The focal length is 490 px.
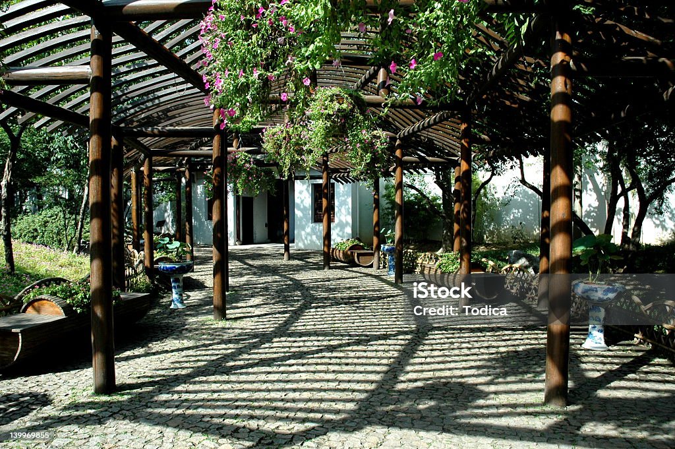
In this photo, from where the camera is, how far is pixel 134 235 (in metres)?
11.5

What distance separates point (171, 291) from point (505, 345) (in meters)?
6.61

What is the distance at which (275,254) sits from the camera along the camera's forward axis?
58.8 feet

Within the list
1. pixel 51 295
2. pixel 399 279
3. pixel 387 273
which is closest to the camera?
pixel 51 295

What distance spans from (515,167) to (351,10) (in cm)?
1566

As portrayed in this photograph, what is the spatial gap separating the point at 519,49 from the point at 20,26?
4.49 m

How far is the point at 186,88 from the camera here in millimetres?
7508

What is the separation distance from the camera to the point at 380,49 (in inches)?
136

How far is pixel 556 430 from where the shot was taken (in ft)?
11.0

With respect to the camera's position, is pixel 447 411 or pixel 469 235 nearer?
pixel 447 411

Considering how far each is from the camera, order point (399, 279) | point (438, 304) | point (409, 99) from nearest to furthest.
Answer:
point (409, 99)
point (438, 304)
point (399, 279)

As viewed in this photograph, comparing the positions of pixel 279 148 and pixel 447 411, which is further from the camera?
pixel 279 148

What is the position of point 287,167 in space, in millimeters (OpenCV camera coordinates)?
(-844, -948, 8141)

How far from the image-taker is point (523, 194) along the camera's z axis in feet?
58.5

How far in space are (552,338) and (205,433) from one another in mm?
2670

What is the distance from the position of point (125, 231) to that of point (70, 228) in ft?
6.49

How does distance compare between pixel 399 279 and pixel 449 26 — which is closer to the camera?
pixel 449 26

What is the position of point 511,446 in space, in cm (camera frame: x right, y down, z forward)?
(112, 142, 312)

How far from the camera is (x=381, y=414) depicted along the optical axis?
12.1 feet

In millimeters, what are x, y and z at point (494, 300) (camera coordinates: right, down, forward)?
(2719, 1311, 8414)

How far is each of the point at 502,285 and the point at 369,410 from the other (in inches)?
216

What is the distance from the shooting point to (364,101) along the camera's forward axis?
580cm

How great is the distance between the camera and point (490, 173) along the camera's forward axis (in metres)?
18.0
